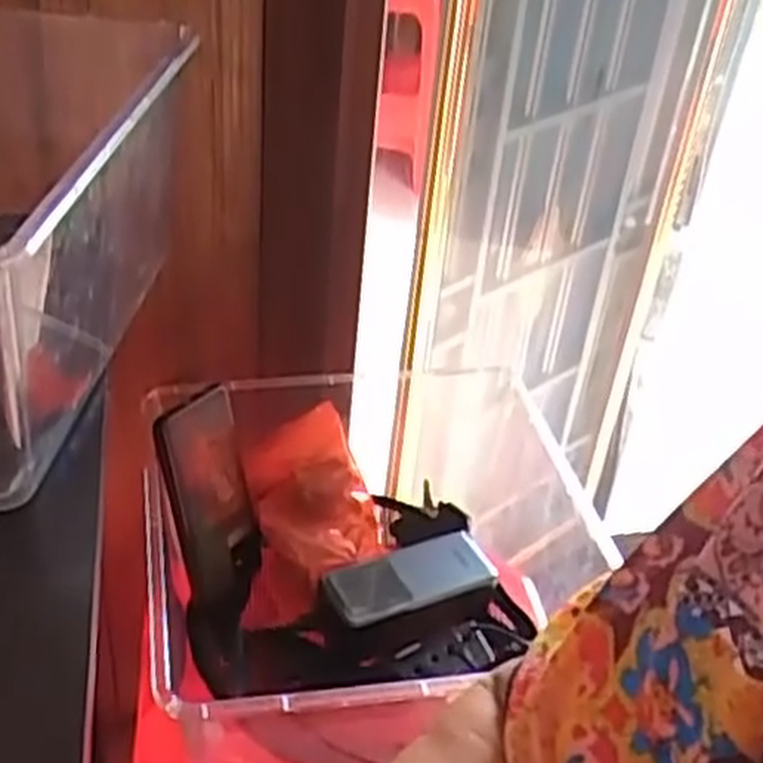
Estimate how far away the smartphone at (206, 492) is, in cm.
75.8
